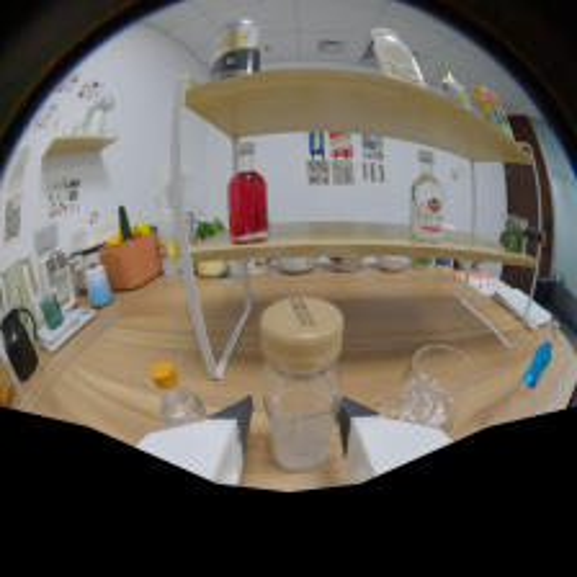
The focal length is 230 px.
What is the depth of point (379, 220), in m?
1.899
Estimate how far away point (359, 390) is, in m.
0.229
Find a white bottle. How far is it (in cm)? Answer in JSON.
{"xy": [166, 227], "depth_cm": 61.0}
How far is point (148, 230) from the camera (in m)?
0.592
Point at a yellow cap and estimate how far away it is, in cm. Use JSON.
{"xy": [300, 336], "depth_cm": 8.8}
